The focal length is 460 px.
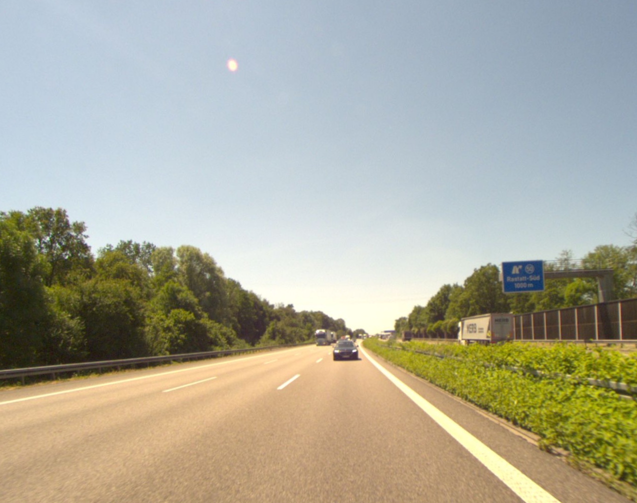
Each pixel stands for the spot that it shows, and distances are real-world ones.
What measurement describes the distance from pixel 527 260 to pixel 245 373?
31.9m

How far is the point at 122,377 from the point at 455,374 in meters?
17.1

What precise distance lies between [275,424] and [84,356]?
2259 centimetres

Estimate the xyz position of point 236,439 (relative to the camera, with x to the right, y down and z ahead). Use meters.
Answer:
(-1.40, 3.20, 7.39)

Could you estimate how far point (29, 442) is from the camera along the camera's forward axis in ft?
25.8

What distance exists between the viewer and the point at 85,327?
29.0m

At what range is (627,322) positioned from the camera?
38.0 m

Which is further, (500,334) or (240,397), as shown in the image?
(500,334)

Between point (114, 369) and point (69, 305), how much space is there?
548cm

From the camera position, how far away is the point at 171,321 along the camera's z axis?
44.9m

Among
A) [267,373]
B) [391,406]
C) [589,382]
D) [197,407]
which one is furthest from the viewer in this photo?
[267,373]

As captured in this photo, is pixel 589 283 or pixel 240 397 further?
pixel 589 283

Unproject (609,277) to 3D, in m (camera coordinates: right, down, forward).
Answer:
(28.33, 2.57, 43.02)

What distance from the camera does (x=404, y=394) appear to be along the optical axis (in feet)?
40.3

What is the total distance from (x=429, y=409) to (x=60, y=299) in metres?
27.2

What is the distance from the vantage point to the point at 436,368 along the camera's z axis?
16325 millimetres

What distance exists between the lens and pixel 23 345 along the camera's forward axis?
954 inches

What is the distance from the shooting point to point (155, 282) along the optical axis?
252 feet

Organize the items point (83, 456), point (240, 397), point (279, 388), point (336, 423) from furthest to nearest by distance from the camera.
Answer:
point (279, 388) → point (240, 397) → point (336, 423) → point (83, 456)

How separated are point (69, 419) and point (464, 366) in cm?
1109

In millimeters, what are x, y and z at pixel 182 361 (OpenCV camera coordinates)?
(-10992, 9066, 36678)

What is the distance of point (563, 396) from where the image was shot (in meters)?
7.59

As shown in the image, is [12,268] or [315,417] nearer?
[315,417]
